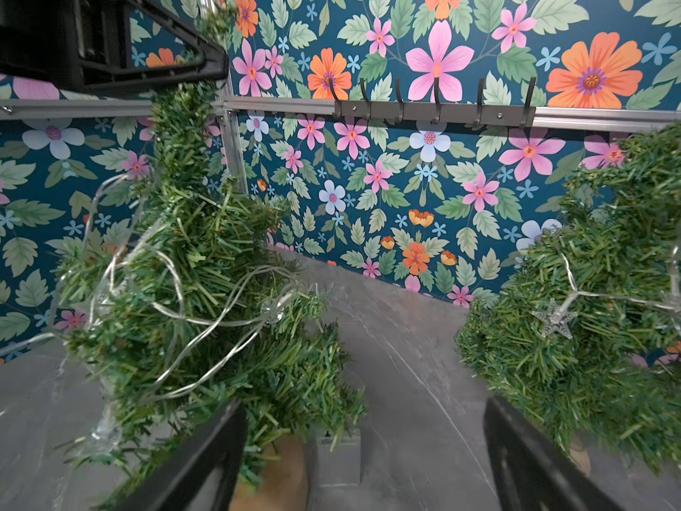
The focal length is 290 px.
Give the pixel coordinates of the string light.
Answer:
(210, 323)

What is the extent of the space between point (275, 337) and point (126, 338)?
0.300 ft

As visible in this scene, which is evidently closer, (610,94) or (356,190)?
(610,94)

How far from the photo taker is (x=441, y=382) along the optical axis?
48.9cm

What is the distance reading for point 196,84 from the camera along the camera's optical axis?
7.00 inches

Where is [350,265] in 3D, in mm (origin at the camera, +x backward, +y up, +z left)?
(-818, -27, -34)

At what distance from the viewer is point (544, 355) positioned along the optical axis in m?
0.234

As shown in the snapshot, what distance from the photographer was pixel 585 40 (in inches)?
15.45

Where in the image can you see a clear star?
[554, 318]

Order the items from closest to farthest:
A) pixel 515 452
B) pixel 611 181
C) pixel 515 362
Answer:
pixel 515 452 < pixel 611 181 < pixel 515 362

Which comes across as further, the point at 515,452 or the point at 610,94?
the point at 610,94

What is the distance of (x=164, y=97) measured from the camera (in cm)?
17.5

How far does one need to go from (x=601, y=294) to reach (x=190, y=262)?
286 millimetres

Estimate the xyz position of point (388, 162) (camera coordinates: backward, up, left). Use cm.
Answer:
(-64.3, 19.8, -11.3)

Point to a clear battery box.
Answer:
(338,455)

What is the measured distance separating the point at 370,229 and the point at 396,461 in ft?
1.556

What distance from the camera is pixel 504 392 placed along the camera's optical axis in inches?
10.55

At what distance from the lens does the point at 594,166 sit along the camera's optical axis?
1.456ft

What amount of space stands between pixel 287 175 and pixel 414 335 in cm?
54.0

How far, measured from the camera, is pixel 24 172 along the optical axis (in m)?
0.569
